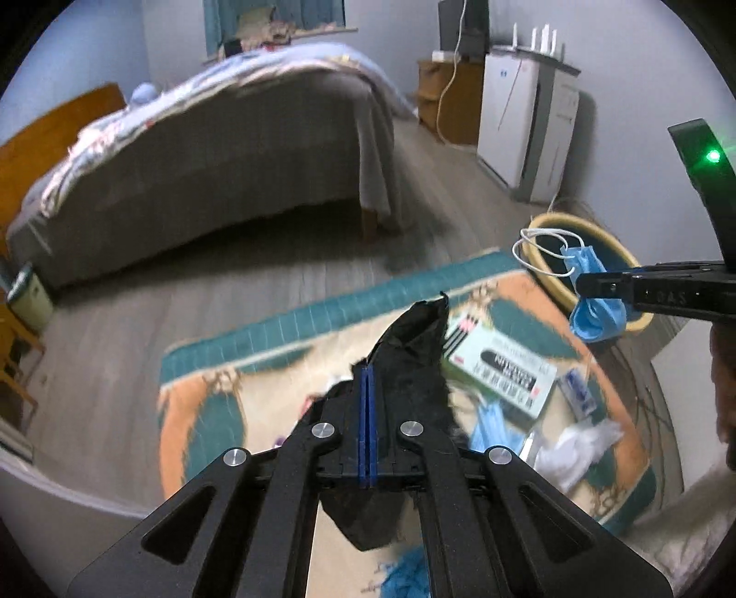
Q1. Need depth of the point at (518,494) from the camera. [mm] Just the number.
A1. 51

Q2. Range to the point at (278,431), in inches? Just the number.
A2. 10

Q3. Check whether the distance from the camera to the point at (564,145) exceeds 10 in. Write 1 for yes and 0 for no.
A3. 1

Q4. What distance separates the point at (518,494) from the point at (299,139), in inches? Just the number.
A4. 27

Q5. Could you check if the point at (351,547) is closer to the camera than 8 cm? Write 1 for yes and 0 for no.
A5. 0

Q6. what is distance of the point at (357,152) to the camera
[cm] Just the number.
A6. 58

